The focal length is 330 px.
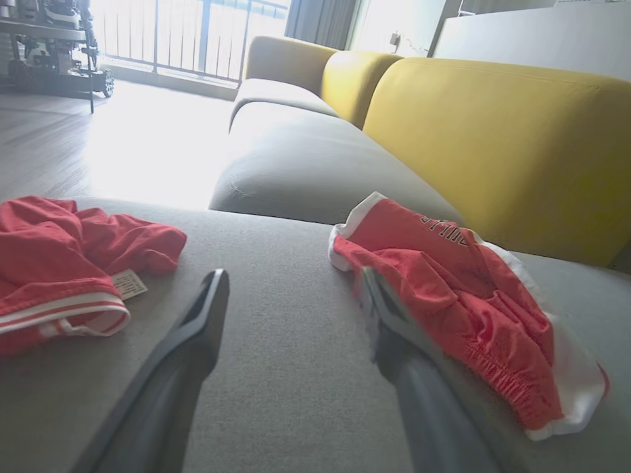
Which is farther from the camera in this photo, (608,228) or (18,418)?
(608,228)

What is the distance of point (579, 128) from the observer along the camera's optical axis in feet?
2.087

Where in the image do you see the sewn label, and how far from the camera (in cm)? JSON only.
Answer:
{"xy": [128, 285], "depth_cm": 25.8}

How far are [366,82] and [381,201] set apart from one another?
150.1 centimetres

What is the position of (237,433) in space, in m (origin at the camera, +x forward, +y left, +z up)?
(0.188, 0.046, -0.117)

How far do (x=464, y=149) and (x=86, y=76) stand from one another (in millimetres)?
2622

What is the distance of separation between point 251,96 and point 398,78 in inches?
29.41

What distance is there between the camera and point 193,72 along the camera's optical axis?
11.670 ft

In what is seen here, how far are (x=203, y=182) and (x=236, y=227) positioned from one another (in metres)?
1.175

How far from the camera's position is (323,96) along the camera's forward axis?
251.3 centimetres

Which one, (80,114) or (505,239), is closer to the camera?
(505,239)

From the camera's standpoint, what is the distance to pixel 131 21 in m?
3.237

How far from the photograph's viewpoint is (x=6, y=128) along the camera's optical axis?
1.487m

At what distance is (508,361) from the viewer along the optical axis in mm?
248

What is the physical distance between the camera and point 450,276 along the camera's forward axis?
327 mm

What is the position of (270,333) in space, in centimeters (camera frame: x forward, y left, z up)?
(25.8, 3.6, -7.7)

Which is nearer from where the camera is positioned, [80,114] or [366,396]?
[366,396]

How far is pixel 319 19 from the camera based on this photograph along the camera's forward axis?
3.375m
